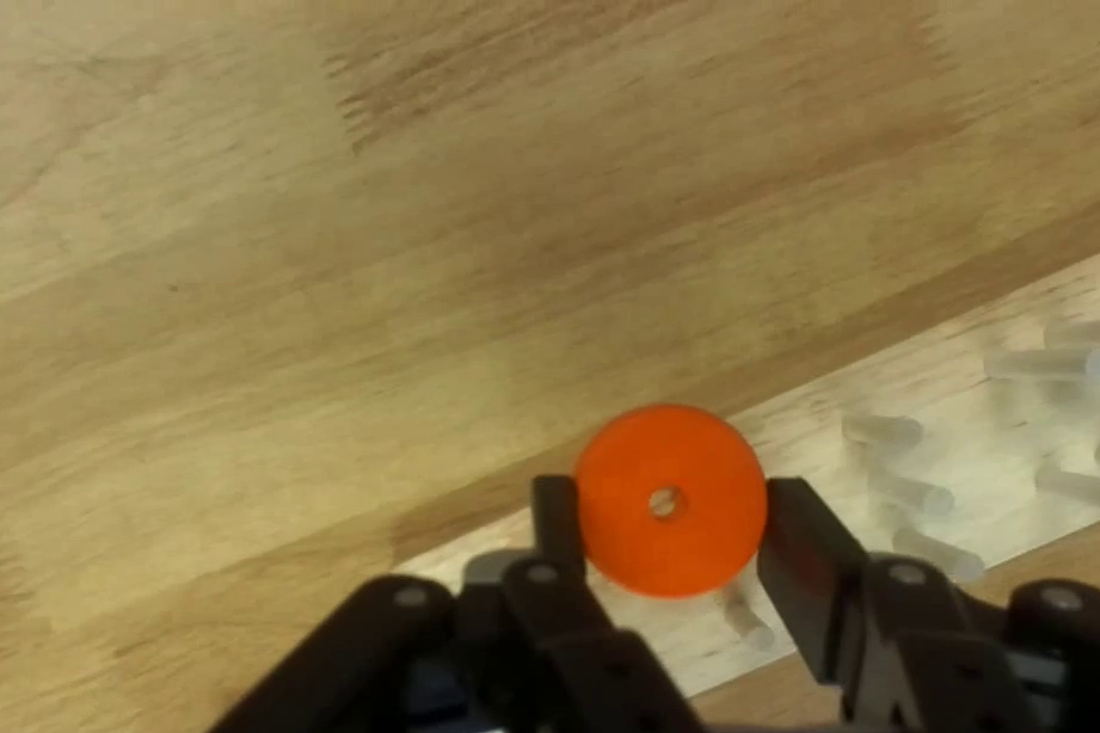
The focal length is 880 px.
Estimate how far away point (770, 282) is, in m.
0.20
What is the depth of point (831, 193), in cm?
20.0
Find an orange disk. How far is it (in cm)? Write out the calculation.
Position in the image: (668, 469)
Opposite edges: (661, 404), (683, 595)
Span in pixels = sqrt((683 - 661)^2 + (595 - 404)^2) = 192 px
Physical span ≈ 3.5 cm
Distance from the camera = focal length * physical span / span in pixels = 880 * 3.5 / 192 = 16.0 cm
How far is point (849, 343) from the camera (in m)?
0.20
